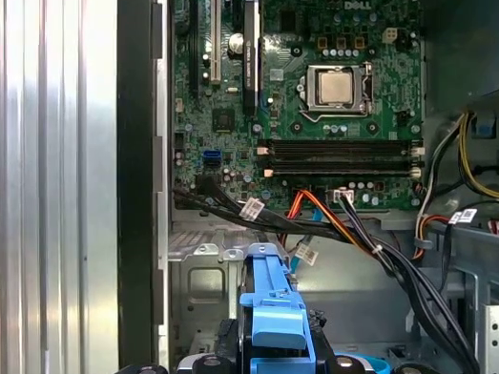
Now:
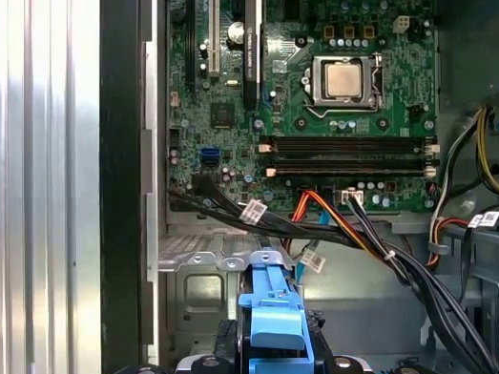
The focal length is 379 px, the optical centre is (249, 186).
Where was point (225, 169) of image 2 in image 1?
[226, 170]
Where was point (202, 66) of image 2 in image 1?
[205, 74]
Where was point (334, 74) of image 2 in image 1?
[327, 82]
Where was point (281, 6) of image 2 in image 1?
[278, 18]
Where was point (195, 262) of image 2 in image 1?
[200, 253]
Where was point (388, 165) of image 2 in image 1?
[377, 166]
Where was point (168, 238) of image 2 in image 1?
[173, 234]
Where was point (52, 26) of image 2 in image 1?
[65, 36]
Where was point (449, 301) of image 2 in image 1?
[431, 291]
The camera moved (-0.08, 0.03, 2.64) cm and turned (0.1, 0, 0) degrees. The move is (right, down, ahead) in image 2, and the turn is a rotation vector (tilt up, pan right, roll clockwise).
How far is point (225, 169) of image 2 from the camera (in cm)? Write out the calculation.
Match in image 1: (226, 170)
Lens distortion: small
With the camera's turn undone = (226, 170) rotated by (-0.1, 0, 0) degrees = (226, 171)
Parallax in y = 171 − 169 = 2 px, too small to triangulate
Estimated depth ≈ 33.5 cm
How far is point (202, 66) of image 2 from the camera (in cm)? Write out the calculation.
Match in image 1: (205, 74)
Lens distortion: small
With the camera's turn undone = (205, 74) rotated by (-0.1, 0, 0) degrees = (205, 75)
Parallax in y = 75 − 66 = 9 px, too small to triangulate
Estimated depth ≈ 33.4 cm
